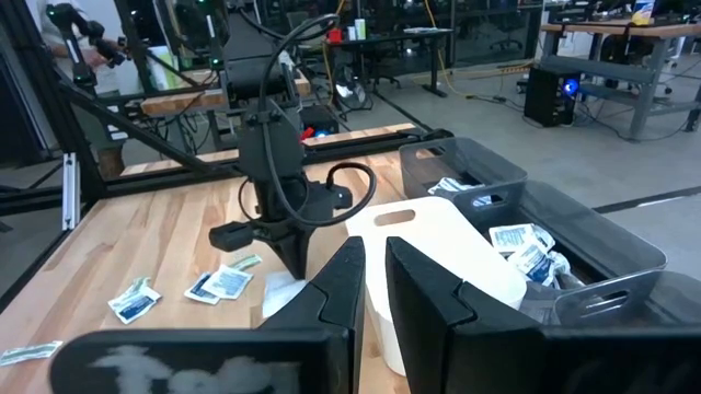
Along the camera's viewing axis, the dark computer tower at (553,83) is 2.93 metres out.
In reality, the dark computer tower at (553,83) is 0.40 metres wide.
